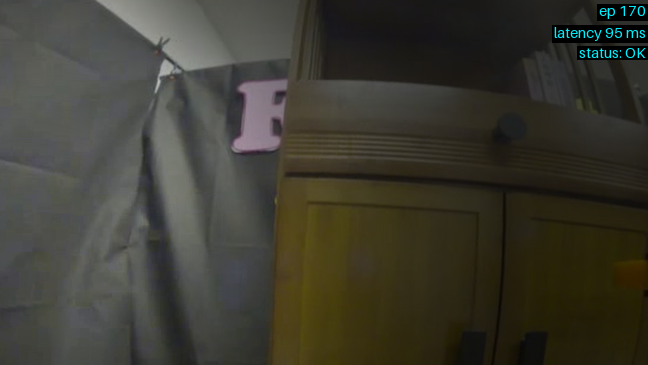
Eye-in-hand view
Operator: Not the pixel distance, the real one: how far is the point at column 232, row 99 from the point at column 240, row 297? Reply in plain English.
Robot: Straight-line distance, the point at column 232, row 99 to the point at column 240, row 297: 0.89 metres.
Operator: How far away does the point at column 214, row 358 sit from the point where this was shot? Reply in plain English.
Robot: Measured from the camera, the point at column 214, row 358 is 1.15 metres away.
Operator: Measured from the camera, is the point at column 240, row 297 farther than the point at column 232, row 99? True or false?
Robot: false
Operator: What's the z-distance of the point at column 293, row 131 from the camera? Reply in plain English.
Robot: The distance between the lens and the point at column 293, row 131 is 0.53 metres.
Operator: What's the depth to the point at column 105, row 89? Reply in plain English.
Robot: The camera sees the point at column 105, row 89 at a depth of 1.25 metres.
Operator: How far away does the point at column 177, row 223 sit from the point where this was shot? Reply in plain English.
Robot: In camera coordinates, the point at column 177, row 223 has a depth of 1.30 metres.
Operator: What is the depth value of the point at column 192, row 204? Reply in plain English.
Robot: From where the picture was taken, the point at column 192, row 204 is about 1.35 metres away.
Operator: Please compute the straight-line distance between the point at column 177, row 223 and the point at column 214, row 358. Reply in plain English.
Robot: The point at column 214, row 358 lies at a distance from the point at column 177, row 223 of about 0.57 metres.
